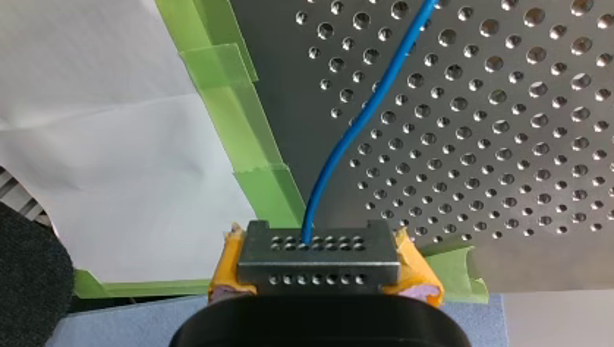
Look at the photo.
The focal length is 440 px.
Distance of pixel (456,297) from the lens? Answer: About 354 mm
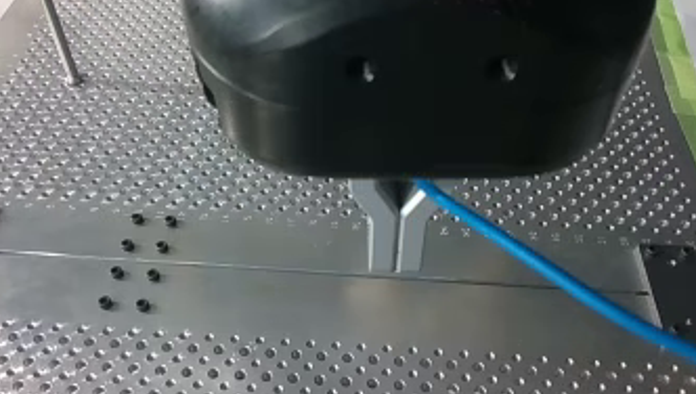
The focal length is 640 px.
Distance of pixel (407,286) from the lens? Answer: About 533 mm
